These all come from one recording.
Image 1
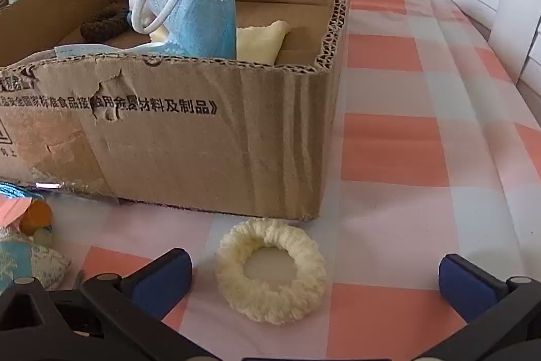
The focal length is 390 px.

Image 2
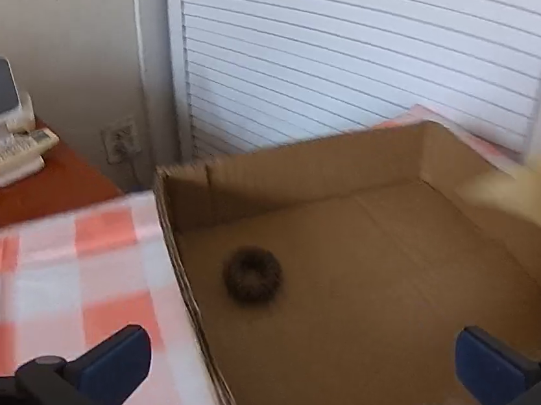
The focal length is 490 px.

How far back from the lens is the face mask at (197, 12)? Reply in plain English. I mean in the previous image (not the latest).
It's about 14 centimeters away.
